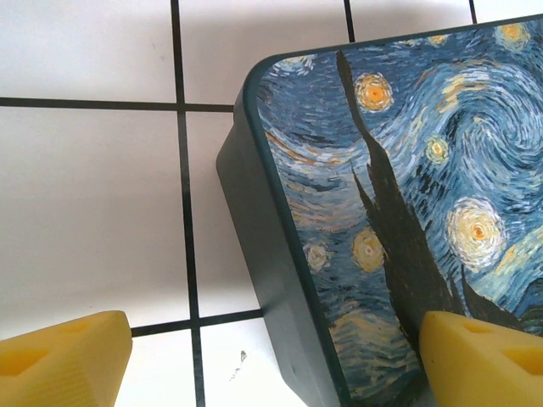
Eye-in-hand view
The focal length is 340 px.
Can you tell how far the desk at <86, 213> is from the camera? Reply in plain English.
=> That's 0.141 m.
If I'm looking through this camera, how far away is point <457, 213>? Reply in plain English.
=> It's about 0.104 m away.
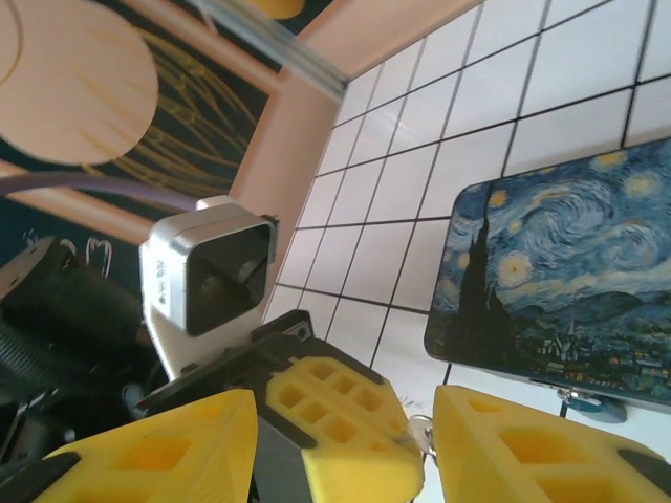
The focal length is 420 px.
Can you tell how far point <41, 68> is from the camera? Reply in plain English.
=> That's 0.597 m.
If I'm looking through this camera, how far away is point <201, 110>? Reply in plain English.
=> It's about 0.718 m away.
